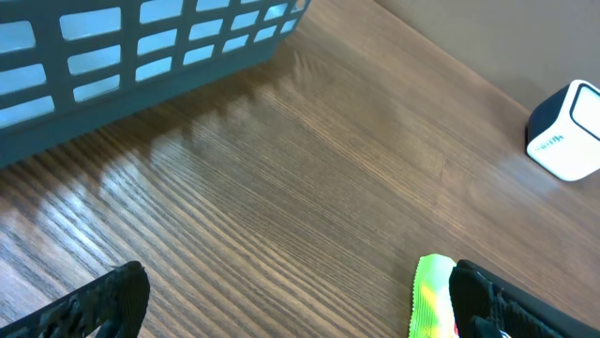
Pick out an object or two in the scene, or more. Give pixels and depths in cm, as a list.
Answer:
- basket wall [141, 56]: 17.9 cm
- scanner [567, 131]: 40.7 cm

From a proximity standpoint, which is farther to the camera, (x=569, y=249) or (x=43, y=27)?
(x=569, y=249)

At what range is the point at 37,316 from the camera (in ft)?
0.203

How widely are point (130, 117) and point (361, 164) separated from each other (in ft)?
0.676

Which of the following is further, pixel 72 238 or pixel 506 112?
pixel 506 112

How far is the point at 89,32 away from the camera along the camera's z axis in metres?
0.142

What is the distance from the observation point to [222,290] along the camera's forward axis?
0.193m

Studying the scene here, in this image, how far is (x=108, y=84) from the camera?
0.179m

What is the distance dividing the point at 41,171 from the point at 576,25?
67.0 centimetres

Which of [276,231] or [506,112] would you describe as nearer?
[276,231]

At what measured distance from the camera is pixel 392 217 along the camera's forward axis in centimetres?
28.0

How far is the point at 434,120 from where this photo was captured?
401 millimetres

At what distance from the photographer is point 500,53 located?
0.518 metres

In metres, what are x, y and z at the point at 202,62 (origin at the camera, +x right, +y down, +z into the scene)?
(-0.077, -0.084, 0.238)

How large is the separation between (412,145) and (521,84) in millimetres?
339

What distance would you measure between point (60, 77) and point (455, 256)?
322mm

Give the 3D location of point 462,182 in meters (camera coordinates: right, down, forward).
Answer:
(0.187, 0.015, 0.351)

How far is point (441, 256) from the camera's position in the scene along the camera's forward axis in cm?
26.3
